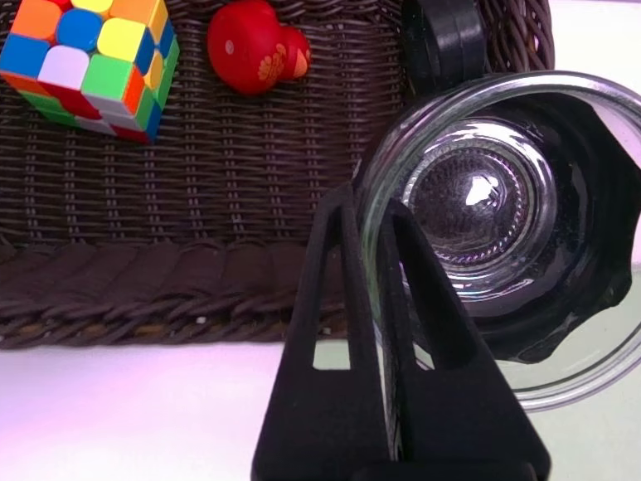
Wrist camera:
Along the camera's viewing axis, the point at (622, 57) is 321mm out.
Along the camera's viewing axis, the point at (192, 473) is 273mm out.
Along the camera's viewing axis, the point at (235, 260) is 246mm out.
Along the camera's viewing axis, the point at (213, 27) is 268mm out.
